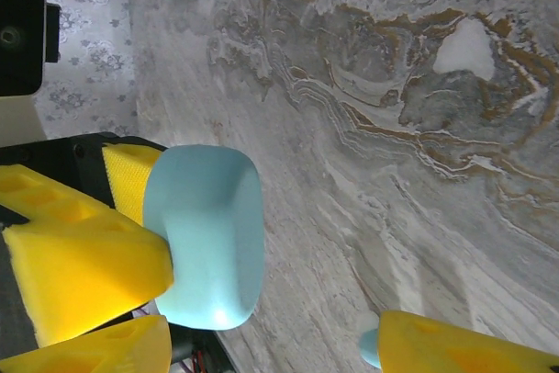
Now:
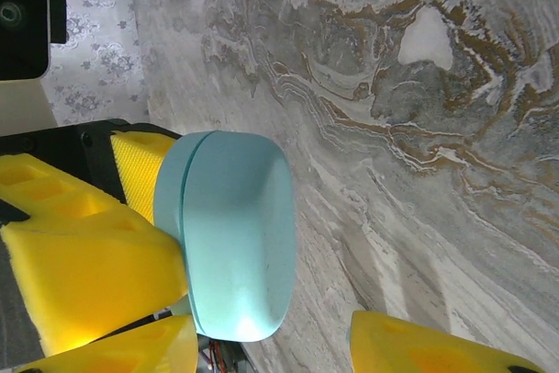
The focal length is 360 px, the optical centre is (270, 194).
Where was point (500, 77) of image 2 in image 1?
[545, 89]
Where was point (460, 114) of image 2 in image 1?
[498, 123]
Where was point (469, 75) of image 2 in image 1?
[511, 86]
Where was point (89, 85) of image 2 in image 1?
[76, 82]
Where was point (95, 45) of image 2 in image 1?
[85, 41]
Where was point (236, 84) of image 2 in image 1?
[244, 87]
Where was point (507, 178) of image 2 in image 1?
[546, 187]
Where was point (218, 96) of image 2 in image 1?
[223, 99]
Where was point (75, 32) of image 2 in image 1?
[65, 27]
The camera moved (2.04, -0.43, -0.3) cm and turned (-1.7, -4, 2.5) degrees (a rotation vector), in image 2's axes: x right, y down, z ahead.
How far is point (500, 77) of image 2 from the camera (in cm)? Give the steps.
In image 1: (545, 89)
Lens distortion: small
Without the rotation = (545, 89) rotated by (1.7, 4, -2.5) degrees = (585, 57)
Parallax in x = 585 - 500 = 85 px
Pixels from centre = 585 - 270 = 315 px
Depth = (focal length * move right - pixels from centre * move ahead) / parallax = (360 * 2.04 - 315 * (-0.3)) / 85 = (734.4 - (-94.5)) / 85 = 828.9 / 85 = 9.8 cm
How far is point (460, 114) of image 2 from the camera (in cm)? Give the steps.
In image 1: (498, 123)
Lens distortion: small
Without the rotation = (498, 123) rotated by (1.7, 4, -2.5) degrees = (533, 97)
Parallax in x = 533 - 460 = 73 px
Pixels from centre = 533 - 270 = 263 px
Depth = (focal length * move right - pixels from centre * move ahead) / parallax = (360 * 2.04 - 263 * (-0.3)) / 73 = (734.4 - (-78.9)) / 73 = 813.3 / 73 = 11.1 cm
